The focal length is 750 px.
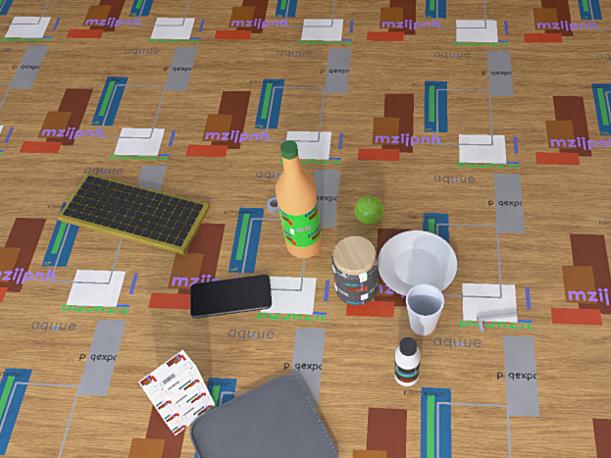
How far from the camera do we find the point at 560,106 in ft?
5.654

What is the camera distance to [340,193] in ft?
5.359

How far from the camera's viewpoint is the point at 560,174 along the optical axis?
5.287 ft

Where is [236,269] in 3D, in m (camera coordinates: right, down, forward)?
(-0.140, 0.082, 1.546)

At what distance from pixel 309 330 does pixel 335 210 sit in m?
0.290

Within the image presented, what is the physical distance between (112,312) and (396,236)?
58.7 cm

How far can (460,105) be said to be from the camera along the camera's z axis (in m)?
1.752

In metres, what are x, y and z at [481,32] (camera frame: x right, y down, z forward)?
(0.443, -0.496, 1.888)

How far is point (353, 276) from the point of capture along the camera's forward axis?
1.383 meters

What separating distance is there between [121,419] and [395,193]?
2.346ft

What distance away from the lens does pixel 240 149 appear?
1731 millimetres

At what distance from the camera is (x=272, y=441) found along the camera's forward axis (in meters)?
1.328

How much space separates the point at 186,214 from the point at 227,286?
203 millimetres

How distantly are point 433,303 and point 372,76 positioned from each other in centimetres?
66.9

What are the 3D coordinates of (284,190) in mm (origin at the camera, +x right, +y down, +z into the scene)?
(-38, -70, 1387)

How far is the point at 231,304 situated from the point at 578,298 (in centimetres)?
67.3

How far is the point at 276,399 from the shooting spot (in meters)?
1.373

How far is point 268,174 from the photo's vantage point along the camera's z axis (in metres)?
1.683
